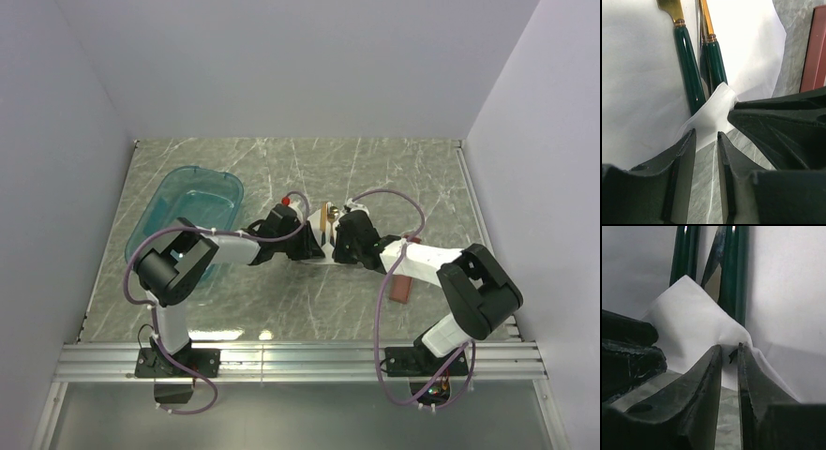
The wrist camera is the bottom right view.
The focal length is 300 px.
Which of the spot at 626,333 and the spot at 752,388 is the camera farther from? The spot at 626,333.
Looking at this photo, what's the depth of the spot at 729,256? 5.4 inches.
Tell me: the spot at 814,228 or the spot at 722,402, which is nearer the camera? The spot at 814,228.
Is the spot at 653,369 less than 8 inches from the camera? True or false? True.
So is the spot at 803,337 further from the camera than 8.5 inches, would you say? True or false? False.
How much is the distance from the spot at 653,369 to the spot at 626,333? 1.0 inches.
